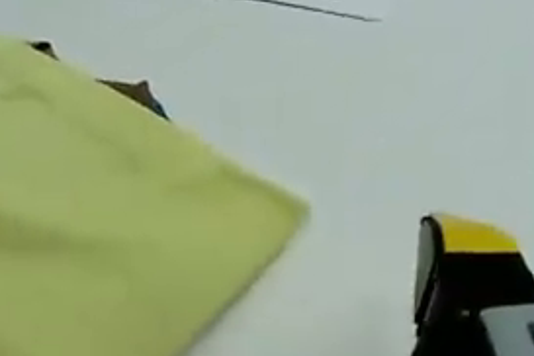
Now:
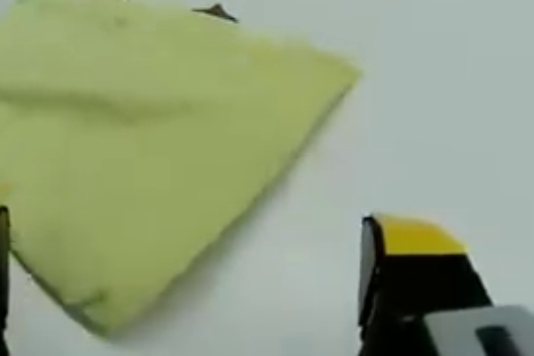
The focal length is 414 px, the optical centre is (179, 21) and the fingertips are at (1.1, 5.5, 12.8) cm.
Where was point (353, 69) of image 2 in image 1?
[297, 210]
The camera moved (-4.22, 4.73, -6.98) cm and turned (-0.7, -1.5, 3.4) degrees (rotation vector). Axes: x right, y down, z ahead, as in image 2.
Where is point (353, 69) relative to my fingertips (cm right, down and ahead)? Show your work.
Match in image 1: (297, 210)
Lens distortion: too large to triangulate
Depth by eye ≈ 23.0 cm
Right of the camera ≈ 10.3 cm
Down from the camera ≈ 2.9 cm
Offset = (right, down, depth) − fingertips = (10.3, 2.9, 23.0) − (1.1, 5.5, 12.8) = (9.2, -2.6, 10.2) cm
If I closed now, would that point be between the fingertips? no
